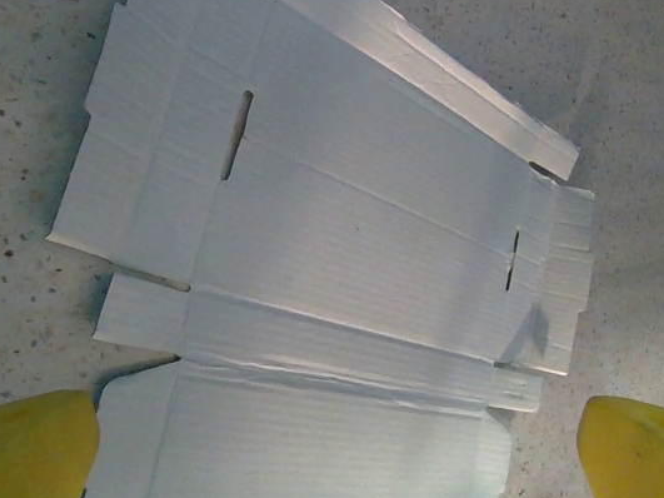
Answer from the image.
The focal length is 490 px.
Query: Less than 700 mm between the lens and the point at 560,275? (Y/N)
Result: Y
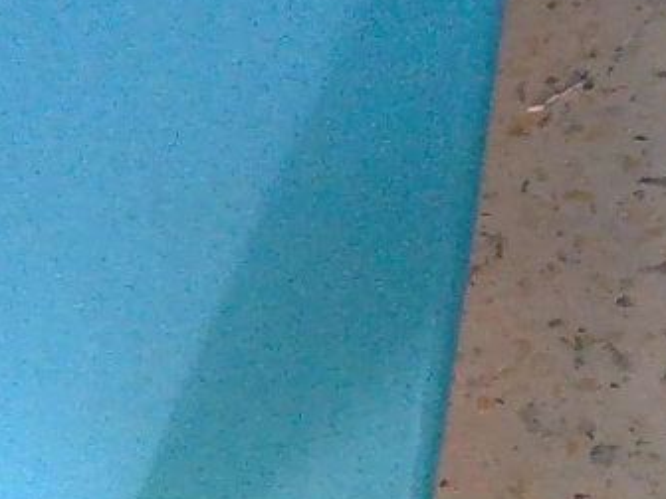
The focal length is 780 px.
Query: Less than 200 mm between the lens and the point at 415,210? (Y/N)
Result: Y
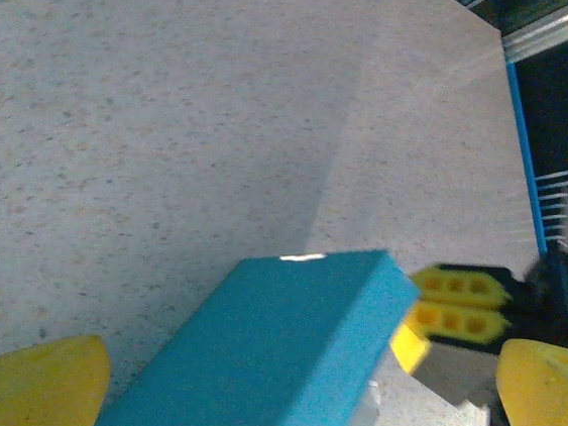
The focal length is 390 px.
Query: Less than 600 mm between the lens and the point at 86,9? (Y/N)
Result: Y
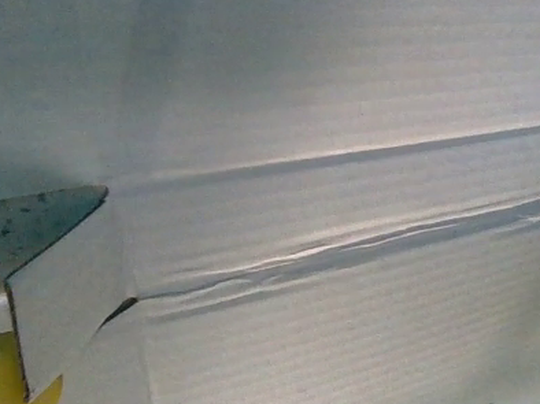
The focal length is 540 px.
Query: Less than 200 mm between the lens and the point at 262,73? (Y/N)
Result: Y
